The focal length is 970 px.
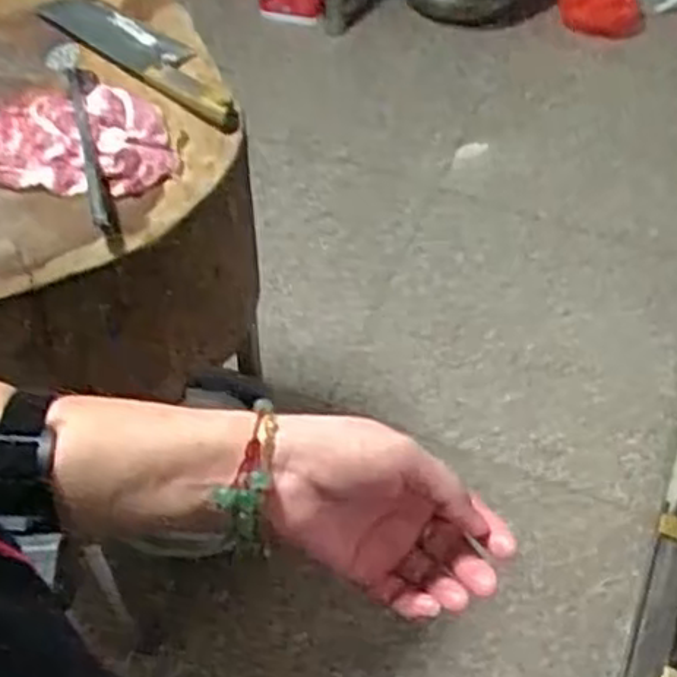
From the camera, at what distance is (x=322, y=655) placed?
1.470 metres

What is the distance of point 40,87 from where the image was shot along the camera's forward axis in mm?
1013

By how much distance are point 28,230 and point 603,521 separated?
1.067 m

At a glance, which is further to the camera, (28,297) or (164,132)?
(164,132)

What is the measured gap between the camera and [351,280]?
191.0cm

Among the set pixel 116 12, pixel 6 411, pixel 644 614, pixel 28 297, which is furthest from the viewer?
pixel 644 614

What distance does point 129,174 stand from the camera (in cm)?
92.8

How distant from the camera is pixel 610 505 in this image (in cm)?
158.7

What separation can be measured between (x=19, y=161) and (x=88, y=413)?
0.532 meters

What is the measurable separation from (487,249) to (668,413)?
46.9cm

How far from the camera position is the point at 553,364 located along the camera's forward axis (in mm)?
1764

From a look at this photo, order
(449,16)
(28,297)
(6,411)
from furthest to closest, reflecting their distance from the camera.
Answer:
(449,16) → (28,297) → (6,411)

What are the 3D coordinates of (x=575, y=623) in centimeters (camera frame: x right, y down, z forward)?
(36.6, 44.1, 147.8)

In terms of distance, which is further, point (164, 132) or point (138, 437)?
point (164, 132)

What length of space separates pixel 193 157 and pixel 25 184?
166mm

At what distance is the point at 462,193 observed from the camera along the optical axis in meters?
2.043

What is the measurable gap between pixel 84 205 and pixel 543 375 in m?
1.067

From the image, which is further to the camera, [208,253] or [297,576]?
[297,576]

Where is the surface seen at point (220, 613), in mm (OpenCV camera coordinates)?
(-184, 428, 1506)

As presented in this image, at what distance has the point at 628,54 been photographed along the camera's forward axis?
2235mm

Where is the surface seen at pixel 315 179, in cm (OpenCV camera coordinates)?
(-5.1, -35.2, 213.7)

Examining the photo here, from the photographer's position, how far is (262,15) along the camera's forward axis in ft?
8.314

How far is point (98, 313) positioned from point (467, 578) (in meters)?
0.497
